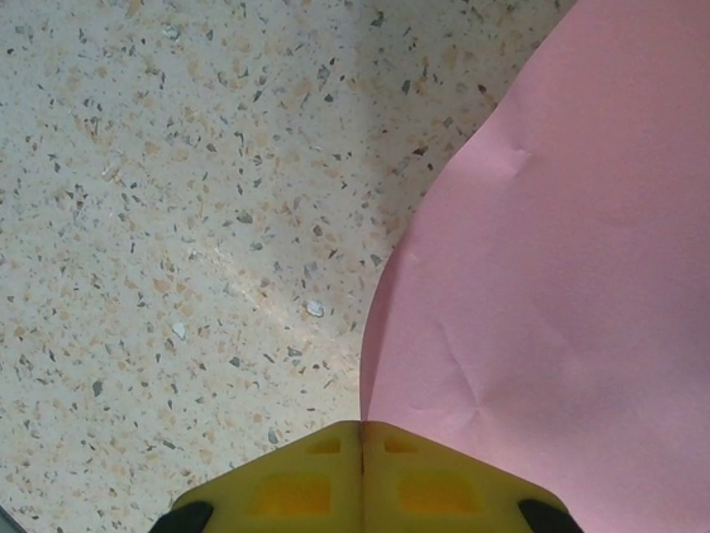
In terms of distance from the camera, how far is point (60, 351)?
153 mm

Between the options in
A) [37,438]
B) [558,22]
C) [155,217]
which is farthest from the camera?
[37,438]

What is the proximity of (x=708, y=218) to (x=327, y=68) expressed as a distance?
91 mm

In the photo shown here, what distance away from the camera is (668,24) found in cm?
9.9

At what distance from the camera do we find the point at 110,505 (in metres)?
0.155

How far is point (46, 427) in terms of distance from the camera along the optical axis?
0.158 metres

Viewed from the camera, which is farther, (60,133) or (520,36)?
(60,133)

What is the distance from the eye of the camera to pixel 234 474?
0.071 m

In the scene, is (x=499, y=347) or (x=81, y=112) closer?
(x=499, y=347)

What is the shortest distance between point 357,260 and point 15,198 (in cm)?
11.0

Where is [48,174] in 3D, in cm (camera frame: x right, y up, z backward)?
(-9.1, 2.8, -14.6)

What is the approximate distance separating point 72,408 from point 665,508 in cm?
16.5

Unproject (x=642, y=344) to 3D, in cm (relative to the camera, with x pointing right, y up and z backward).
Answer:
(6.3, -1.7, -10.8)

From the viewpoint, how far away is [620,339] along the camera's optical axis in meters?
0.109

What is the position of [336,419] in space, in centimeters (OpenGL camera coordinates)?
(-0.5, -4.0, -13.1)

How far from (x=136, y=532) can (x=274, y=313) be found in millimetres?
87

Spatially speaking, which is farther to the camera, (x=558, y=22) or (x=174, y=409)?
(x=174, y=409)

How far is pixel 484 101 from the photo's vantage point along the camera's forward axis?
0.368 ft

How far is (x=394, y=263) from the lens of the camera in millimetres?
122

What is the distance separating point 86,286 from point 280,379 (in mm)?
66

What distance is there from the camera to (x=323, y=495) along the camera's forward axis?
7.1 centimetres

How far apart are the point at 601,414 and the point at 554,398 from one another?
0.035 ft

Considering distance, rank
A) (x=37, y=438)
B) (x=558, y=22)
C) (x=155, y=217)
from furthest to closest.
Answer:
(x=37, y=438) → (x=155, y=217) → (x=558, y=22)
